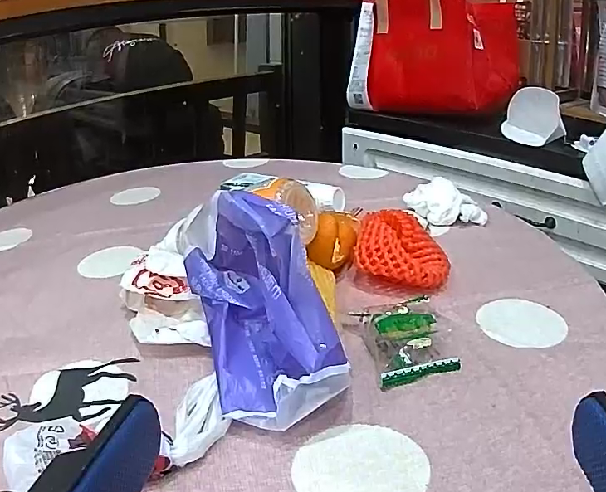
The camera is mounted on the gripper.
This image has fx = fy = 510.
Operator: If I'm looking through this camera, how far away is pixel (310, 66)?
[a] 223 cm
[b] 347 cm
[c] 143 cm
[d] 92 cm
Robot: [c] 143 cm
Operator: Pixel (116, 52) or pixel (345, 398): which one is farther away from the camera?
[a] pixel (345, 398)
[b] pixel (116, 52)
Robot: [b] pixel (116, 52)
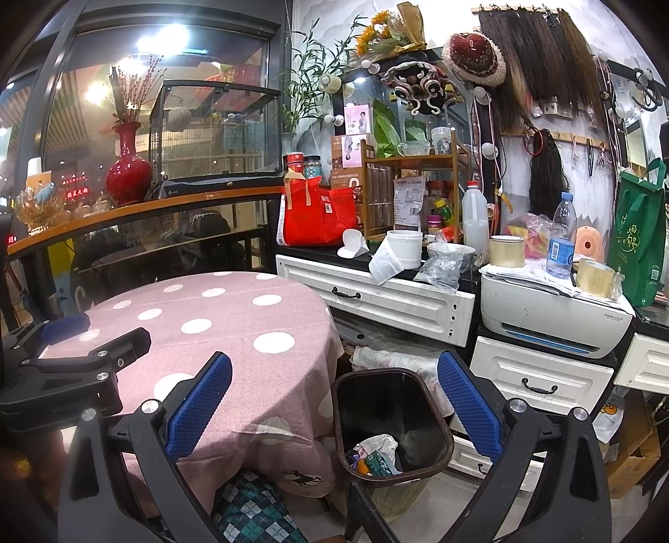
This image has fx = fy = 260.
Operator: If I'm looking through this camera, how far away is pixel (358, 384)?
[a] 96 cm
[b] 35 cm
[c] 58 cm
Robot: [c] 58 cm
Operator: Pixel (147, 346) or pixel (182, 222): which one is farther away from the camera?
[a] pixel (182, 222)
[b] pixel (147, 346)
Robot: [a] pixel (182, 222)
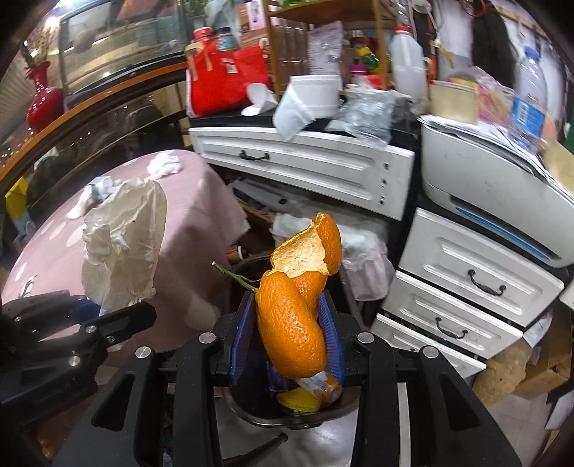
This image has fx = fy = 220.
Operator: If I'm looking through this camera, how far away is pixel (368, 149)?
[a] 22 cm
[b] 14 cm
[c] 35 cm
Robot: [c] 35 cm
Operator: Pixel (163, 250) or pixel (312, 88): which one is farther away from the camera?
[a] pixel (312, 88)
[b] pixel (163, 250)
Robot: [a] pixel (312, 88)
